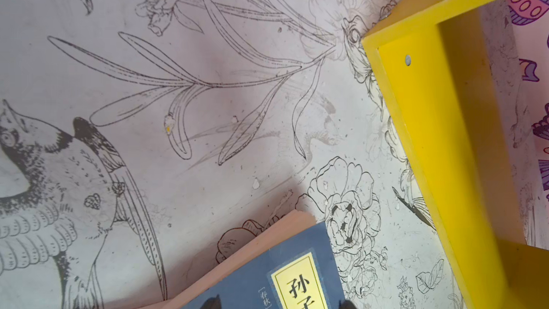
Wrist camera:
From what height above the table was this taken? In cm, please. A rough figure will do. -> The camera is 16 cm above the table.
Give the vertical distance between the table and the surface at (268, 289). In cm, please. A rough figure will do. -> Measured up from the table, the surface at (268, 289) is at 3 cm.
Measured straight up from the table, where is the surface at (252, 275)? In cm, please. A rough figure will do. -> The surface at (252, 275) is 3 cm above the table.
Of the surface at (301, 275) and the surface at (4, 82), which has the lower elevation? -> The one that's lower is the surface at (4, 82).
